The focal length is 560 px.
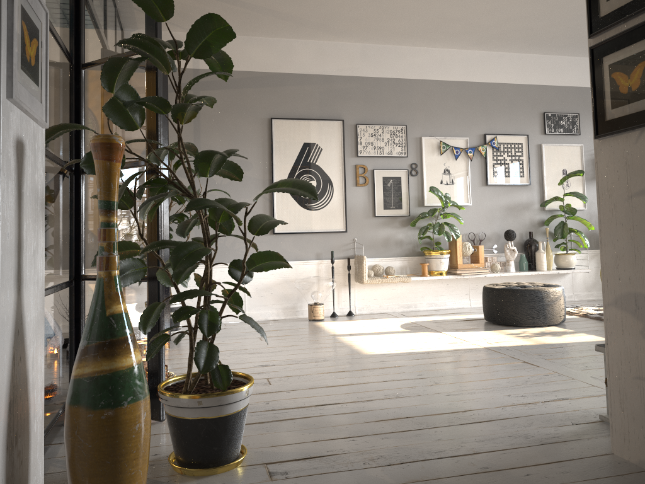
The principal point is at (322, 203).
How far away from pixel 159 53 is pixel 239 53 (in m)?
3.89

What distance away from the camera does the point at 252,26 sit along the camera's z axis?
5.66m

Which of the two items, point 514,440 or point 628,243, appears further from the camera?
point 514,440

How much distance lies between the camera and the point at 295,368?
3.58 metres

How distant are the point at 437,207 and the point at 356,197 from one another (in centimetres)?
97

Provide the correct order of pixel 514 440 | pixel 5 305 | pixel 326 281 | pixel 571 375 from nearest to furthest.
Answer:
pixel 5 305 → pixel 514 440 → pixel 571 375 → pixel 326 281

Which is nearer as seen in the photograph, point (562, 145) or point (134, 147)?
point (134, 147)

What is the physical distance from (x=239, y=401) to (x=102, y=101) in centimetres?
171

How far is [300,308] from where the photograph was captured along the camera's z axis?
5889 mm

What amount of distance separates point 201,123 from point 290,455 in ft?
13.8

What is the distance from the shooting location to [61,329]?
102 inches

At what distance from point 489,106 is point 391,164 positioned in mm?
1438

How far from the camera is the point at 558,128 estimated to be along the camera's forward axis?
6790mm

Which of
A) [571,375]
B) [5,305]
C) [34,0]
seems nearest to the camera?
[5,305]

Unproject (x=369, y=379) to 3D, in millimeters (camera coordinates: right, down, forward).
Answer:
(274, 1024, 3258)

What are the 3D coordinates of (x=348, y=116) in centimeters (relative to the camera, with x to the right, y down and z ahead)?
(28, -96, 617)

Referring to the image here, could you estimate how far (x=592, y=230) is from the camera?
6838 mm

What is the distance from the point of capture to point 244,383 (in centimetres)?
219

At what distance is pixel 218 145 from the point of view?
228 inches

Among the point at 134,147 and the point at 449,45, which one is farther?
the point at 449,45

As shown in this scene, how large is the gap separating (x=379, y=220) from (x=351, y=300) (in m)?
0.94

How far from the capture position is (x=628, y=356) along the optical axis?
6.56 ft

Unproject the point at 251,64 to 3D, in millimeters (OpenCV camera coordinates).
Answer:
(-755, -1484, 5939)
